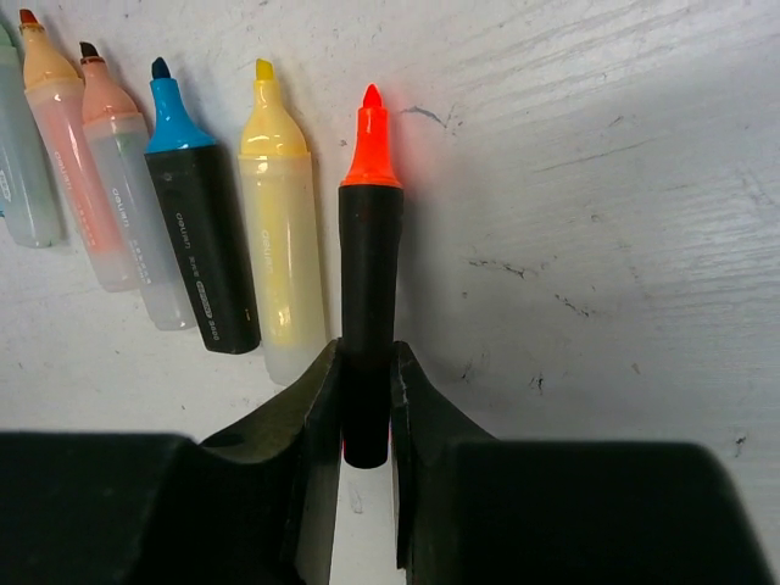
Query: What's the forward offset of the yellow pen from the fingertips along the tool axis? Use a full sentence.
Result: The approach-axis offset between the TCP and the yellow pen is 2.3 centimeters.
Query: Sideways move to line up with the yellow pen, please. Use a full sentence.
Result: The side offset from the fingertips to the yellow pen works out to 2.7 centimeters left.
